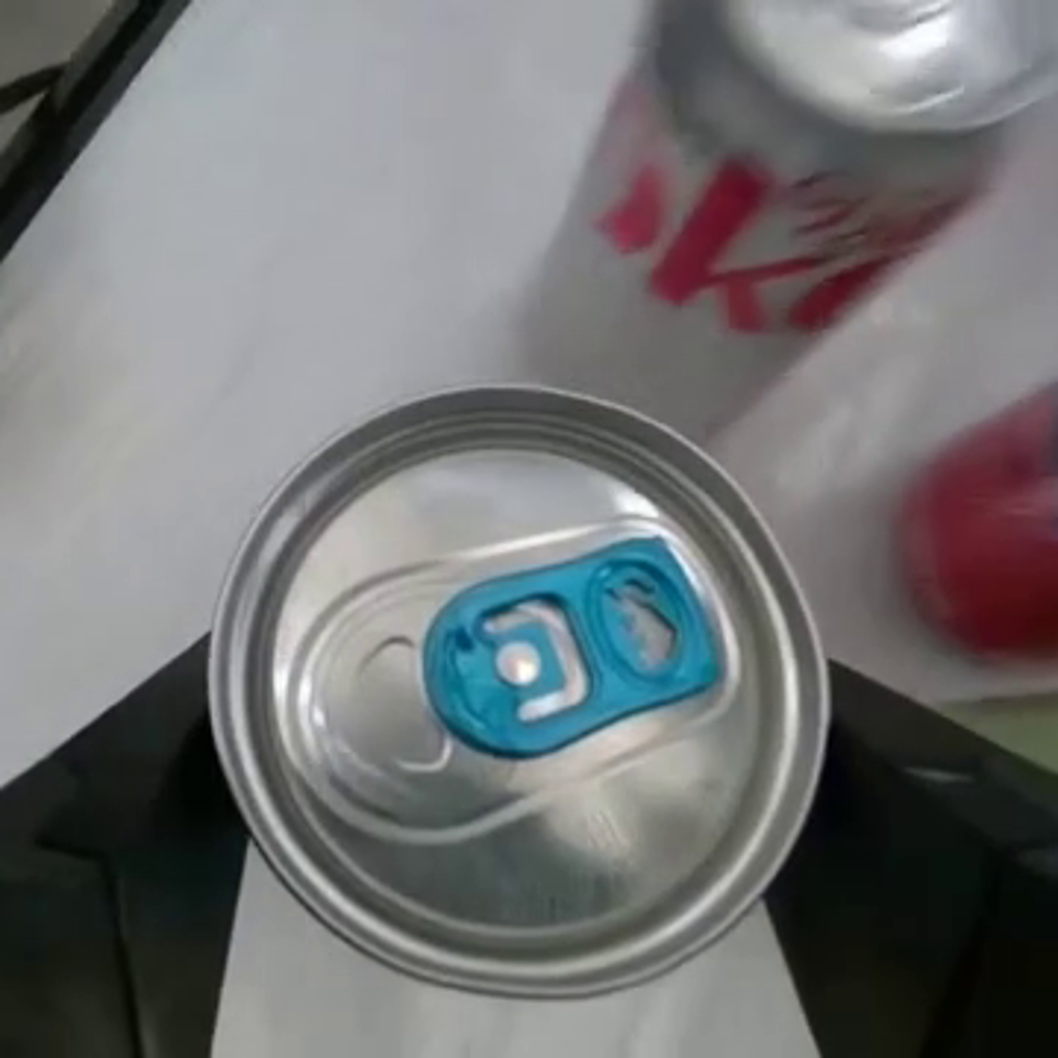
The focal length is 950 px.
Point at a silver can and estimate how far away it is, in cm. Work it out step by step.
Position in the image: (521, 709)
Edges: (397, 407), (636, 979)
Span in the image = sqrt((636 - 397)^2 + (979 - 407)^2) = 620 px
Actual span: about 5.3 cm
Depth = focal length * actual span / span in the image = 950 * 5.3 / 620 = 8.1 cm
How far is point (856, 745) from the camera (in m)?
0.075
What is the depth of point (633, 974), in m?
0.076
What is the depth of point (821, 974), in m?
0.080
